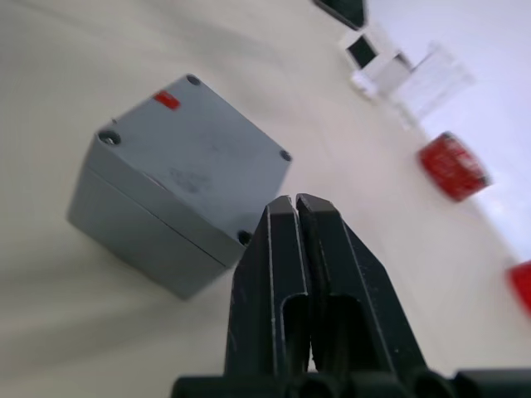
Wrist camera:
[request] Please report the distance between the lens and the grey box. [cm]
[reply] It's 11.5 cm away.
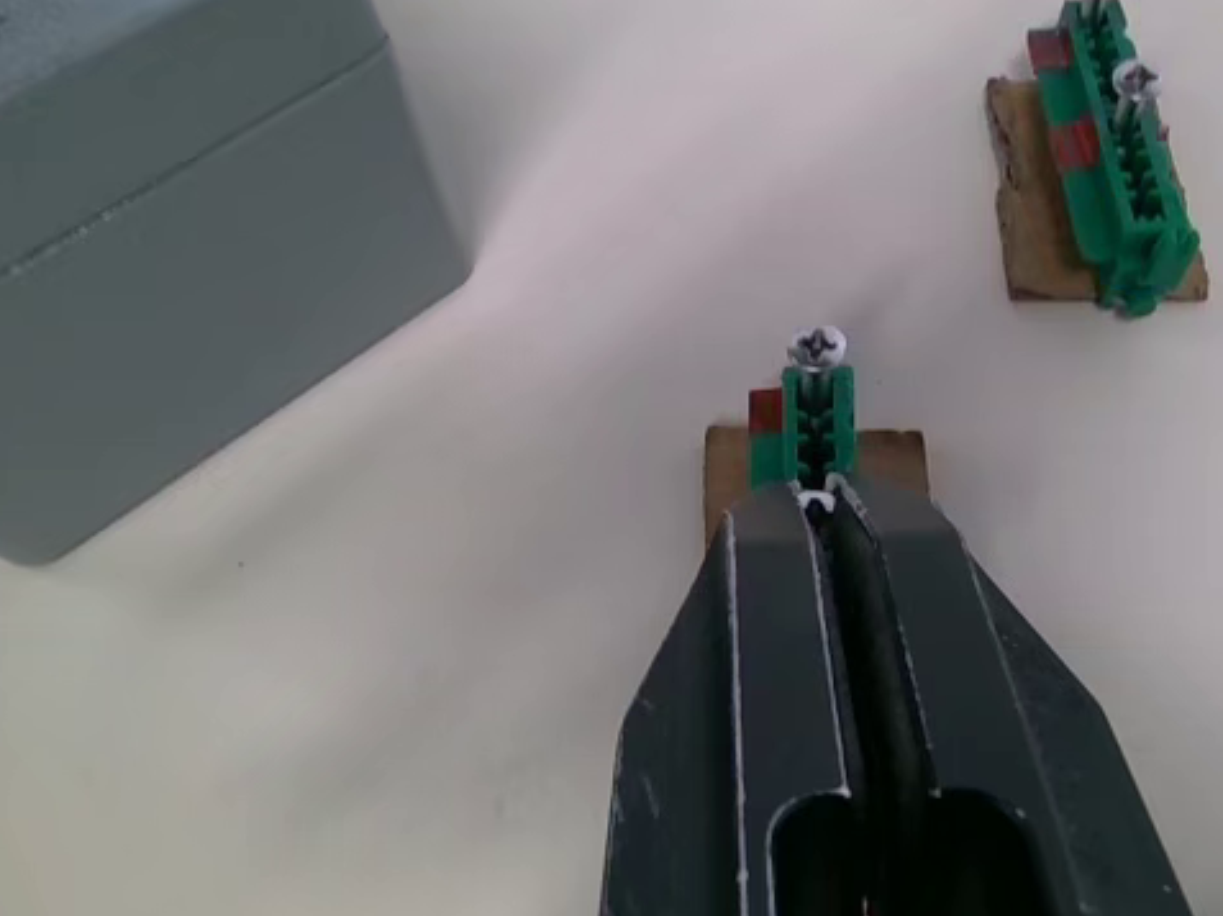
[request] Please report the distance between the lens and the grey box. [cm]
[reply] It's 10.0 cm away.
